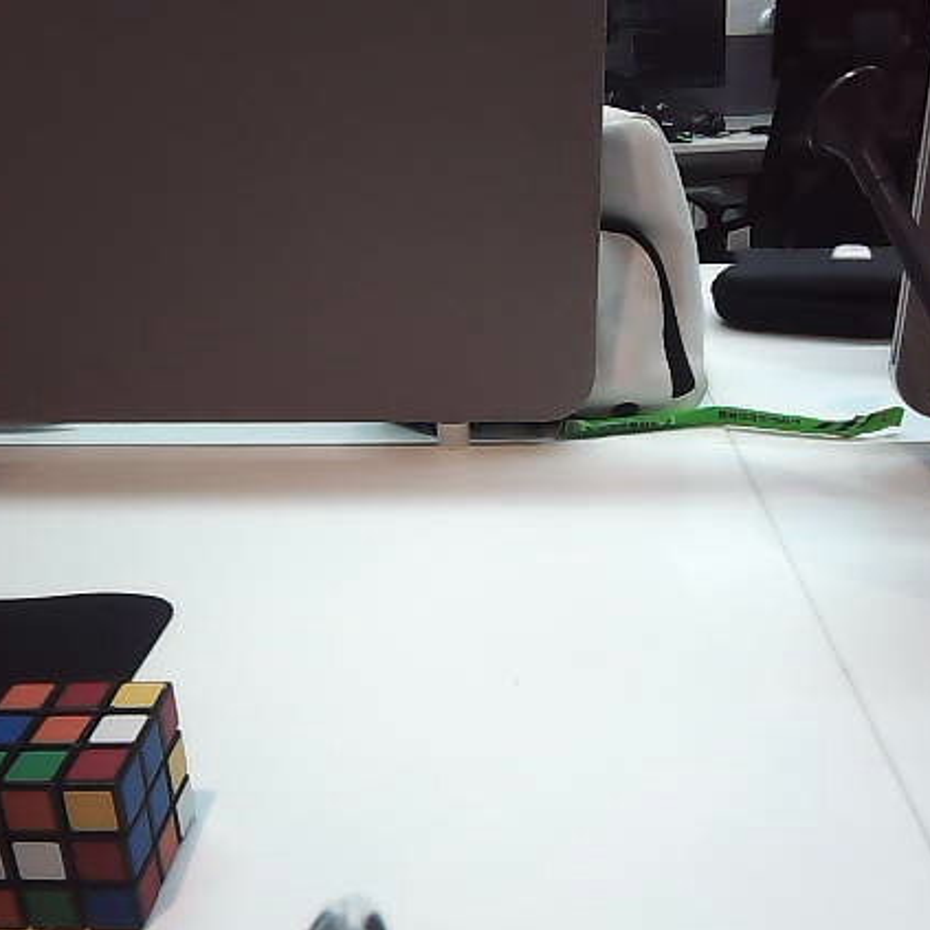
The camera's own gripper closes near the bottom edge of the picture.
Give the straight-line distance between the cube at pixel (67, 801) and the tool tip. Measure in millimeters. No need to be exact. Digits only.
236
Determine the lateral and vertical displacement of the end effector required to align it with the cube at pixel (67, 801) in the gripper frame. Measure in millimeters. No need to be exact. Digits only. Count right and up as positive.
(-108, -147)
